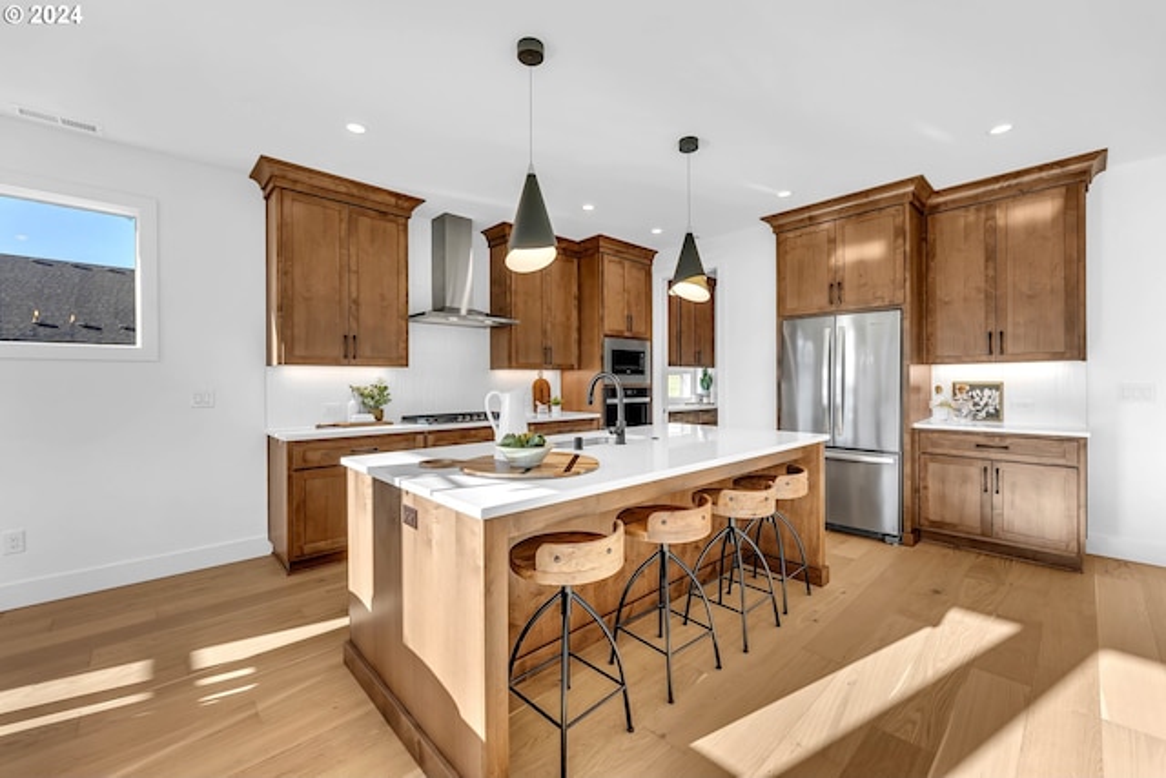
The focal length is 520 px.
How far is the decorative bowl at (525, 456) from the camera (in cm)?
189.1
